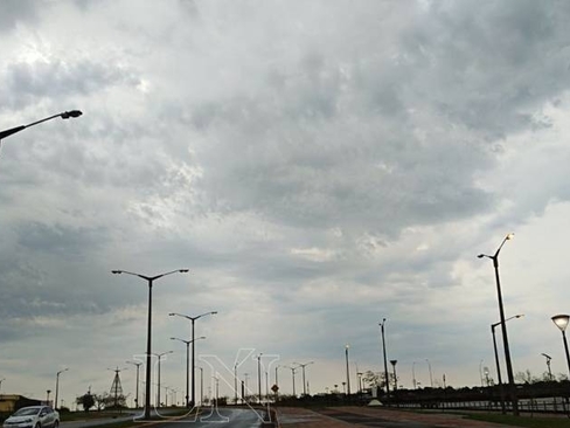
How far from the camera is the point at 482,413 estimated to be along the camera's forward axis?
51236 millimetres

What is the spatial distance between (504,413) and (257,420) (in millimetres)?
20147

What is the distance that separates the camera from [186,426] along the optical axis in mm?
43175

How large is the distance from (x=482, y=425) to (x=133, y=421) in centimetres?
2929

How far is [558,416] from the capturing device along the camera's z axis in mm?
43241

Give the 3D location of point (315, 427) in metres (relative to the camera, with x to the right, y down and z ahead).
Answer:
(1.83, 12.66, 36.72)

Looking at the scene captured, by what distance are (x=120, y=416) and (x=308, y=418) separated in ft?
111

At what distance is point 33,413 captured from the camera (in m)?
37.1

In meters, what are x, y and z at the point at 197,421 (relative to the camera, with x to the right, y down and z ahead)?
(-7.31, 17.38, 51.57)

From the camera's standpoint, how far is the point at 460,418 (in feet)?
146

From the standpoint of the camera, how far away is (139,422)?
48213 millimetres

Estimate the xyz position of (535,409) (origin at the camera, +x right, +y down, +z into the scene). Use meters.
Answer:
(24.61, 19.23, 61.37)

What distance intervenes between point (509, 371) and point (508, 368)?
169mm

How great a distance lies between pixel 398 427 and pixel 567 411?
19556 millimetres

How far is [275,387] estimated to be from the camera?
2126 inches

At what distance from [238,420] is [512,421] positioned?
83.6ft

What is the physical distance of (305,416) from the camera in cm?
5541

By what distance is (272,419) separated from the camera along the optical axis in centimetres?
5484
